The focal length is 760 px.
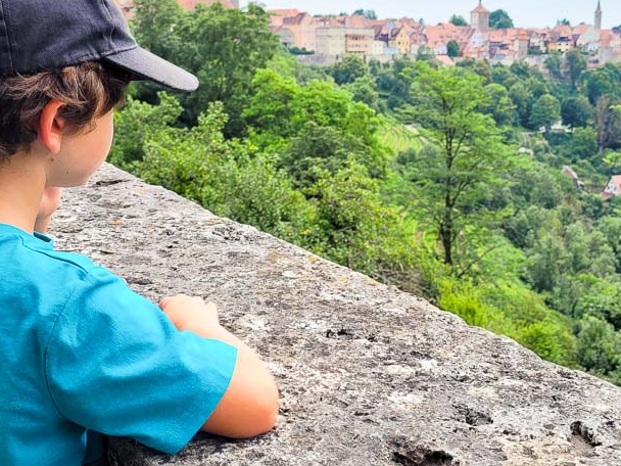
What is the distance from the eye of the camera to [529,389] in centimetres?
153

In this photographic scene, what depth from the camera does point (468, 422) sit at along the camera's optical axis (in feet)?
4.61

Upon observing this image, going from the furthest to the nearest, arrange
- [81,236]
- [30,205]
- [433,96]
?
[433,96] > [81,236] > [30,205]

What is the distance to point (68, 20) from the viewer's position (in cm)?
120

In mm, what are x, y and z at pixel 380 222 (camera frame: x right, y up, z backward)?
(1363, 215, -14736)

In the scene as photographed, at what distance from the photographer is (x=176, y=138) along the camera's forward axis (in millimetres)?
17754

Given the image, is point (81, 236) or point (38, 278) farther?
point (81, 236)

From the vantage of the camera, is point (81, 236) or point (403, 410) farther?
point (81, 236)

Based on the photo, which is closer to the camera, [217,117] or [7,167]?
[7,167]

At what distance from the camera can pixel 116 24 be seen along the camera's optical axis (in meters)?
1.28

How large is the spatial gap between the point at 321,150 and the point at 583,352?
1036cm

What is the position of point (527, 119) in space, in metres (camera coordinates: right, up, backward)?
(22.78, 11.95, -78.52)

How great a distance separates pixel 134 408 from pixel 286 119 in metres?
27.9

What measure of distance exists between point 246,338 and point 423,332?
0.40 metres

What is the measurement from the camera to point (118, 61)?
1262 mm

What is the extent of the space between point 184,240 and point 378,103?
202 ft

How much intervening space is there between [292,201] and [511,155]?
1234cm

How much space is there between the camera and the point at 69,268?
3.68 ft

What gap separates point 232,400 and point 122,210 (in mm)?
1517

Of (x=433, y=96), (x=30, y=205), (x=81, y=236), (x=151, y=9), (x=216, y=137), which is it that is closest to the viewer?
(x=30, y=205)

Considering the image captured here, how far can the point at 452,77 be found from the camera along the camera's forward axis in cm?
2247

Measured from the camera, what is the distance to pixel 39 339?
1.08m

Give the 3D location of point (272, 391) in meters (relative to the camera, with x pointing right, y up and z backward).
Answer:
(-0.06, -0.26, -1.27)
